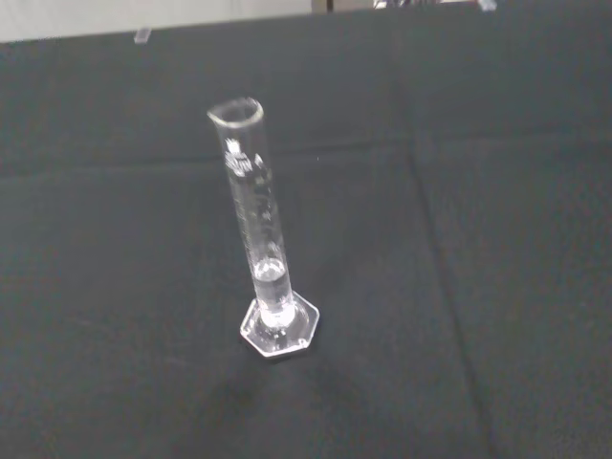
i need the depth for the spot at x=338, y=99
A rough figure will do.
689 millimetres.

Depth of the spot at x=294, y=286 from the viewer? A rough figure will do.
487 millimetres.

Where in the image can you see a graduated cylinder? (Use "NOT_FOUND" if it's out of view.)
x=260, y=240

